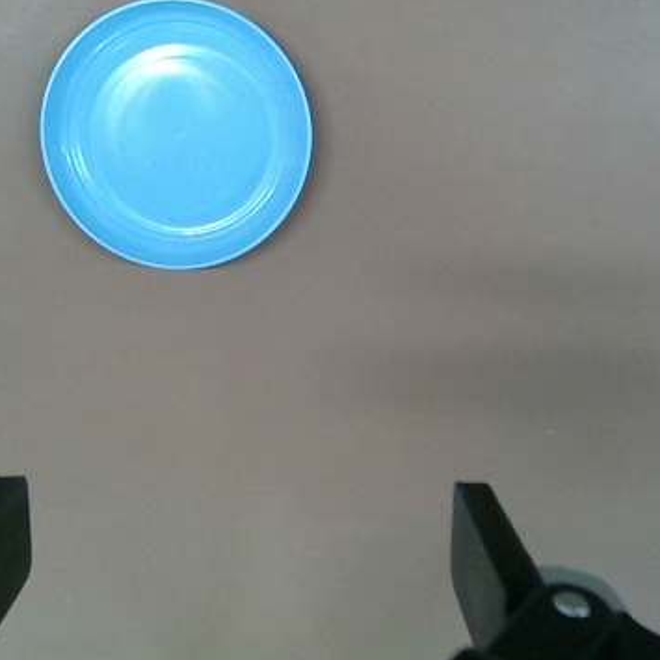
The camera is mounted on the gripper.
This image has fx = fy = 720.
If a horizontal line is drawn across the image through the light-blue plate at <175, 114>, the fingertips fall below it.
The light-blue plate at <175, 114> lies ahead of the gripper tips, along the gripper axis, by 39.1 centimetres.
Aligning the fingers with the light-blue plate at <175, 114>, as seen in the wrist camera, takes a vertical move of 10.5 centimetres up.
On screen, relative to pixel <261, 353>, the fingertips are lower.
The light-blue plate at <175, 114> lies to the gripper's left.
